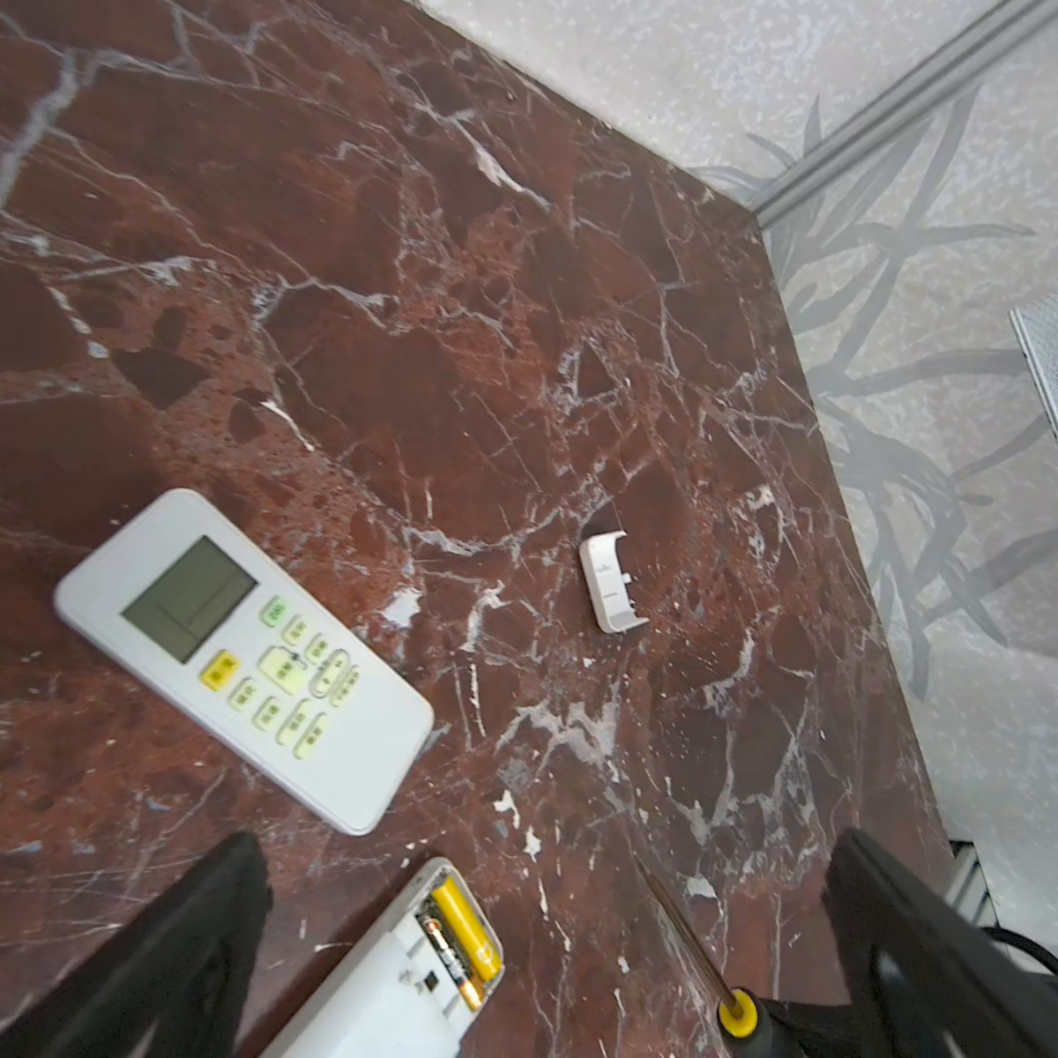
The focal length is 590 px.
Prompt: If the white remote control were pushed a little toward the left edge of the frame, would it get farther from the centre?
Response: yes

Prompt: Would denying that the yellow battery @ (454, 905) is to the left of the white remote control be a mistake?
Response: no

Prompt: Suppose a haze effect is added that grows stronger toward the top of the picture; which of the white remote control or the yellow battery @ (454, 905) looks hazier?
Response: the white remote control

